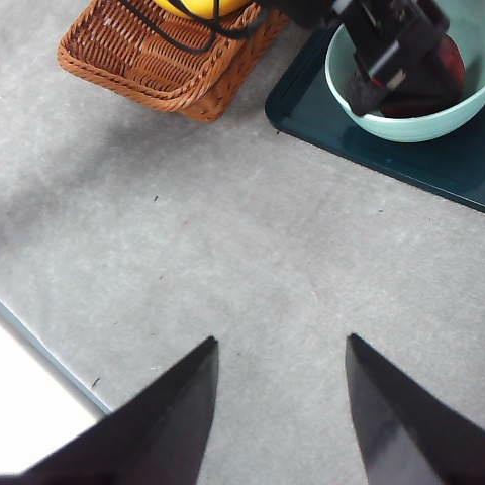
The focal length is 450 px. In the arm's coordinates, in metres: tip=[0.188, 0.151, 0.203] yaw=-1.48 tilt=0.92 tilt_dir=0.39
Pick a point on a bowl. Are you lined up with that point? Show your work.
Bowl: at (427, 127)
Going straight down, the gripper lands at: (388, 427)
Offset right in the picture ≈ 0.052 m
Offset up in the picture ≈ 0.169 m
Picture right, in the arm's axes = (cos(yaw), sin(yaw)) = (cos(-1.48), sin(-1.48)) = (0.091, -0.996)
Picture up, in the arm's axes = (-sin(yaw), cos(yaw)) = (0.996, 0.091)
Move = offset right × picture right + offset up × picture up = 0.052 × (0.091, -0.996) + 0.169 × (0.996, 0.091) = (0.173, -0.036) m
Target = tip + move = (0.188, 0.151) + (0.173, -0.036) = (0.361, 0.115) m
Length of the move = √(0.173² + (-0.036)²) = 0.177 m
Lined up (within 0.02 m)? 0.177 ≥ 0.02, so no
